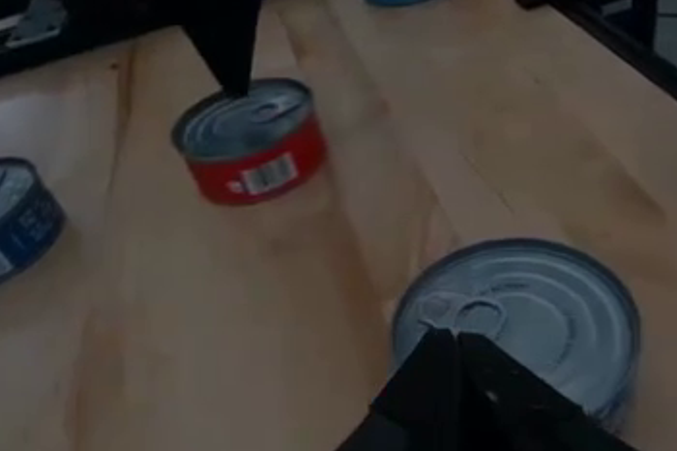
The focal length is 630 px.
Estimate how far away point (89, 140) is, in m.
0.452
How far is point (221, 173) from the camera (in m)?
0.342
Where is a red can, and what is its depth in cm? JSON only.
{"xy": [250, 142], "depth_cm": 34.1}
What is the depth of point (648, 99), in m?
0.361
